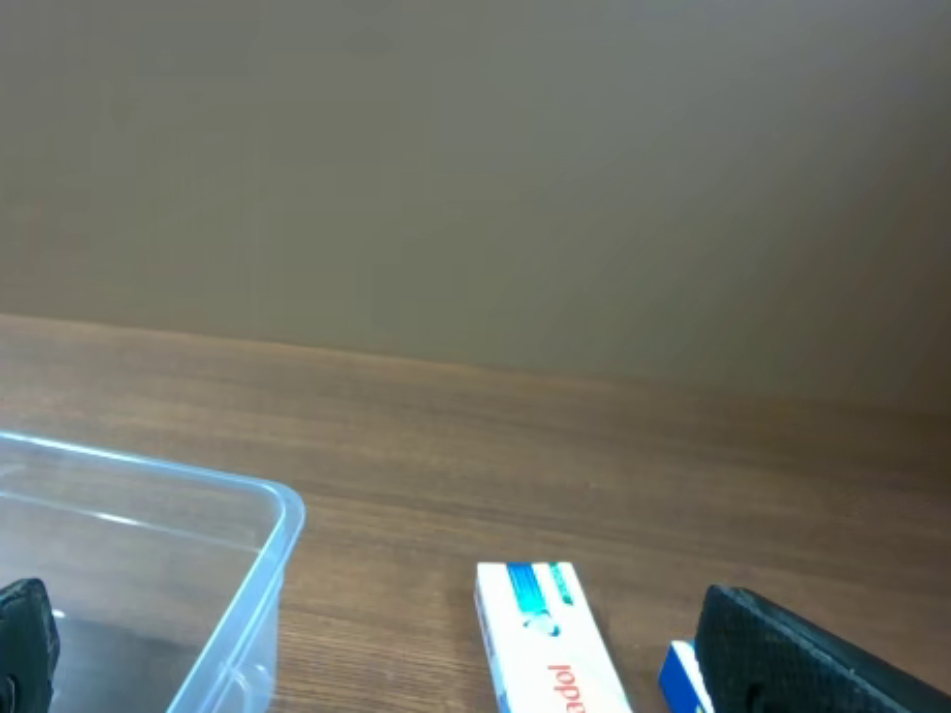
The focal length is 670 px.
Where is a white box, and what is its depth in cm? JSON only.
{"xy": [563, 703], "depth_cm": 27.9}
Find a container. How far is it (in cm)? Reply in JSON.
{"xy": [156, 540], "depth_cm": 31.9}
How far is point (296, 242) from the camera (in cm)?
60.6
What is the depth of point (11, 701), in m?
0.082
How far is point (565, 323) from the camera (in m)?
0.608
